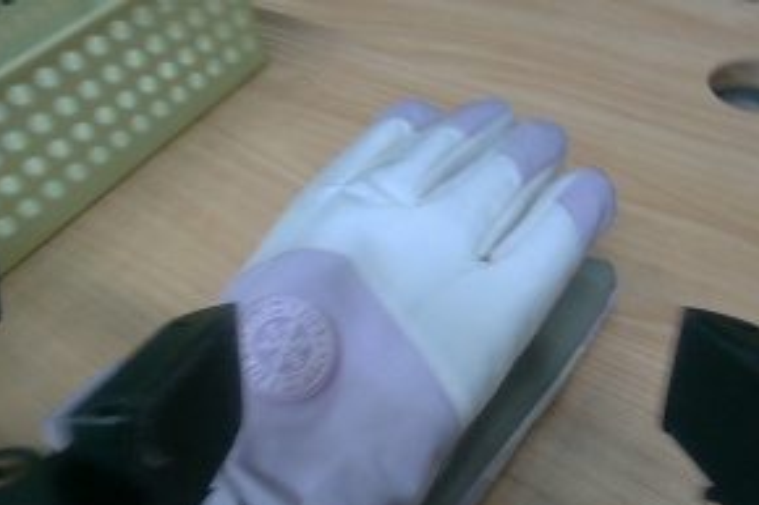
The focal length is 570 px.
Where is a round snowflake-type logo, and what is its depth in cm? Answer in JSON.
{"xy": [289, 336], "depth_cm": 15.3}
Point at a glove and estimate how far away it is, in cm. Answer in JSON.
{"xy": [396, 289], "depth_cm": 16.4}
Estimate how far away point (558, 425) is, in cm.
20.8
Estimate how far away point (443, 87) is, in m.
0.340
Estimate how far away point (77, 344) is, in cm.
25.9
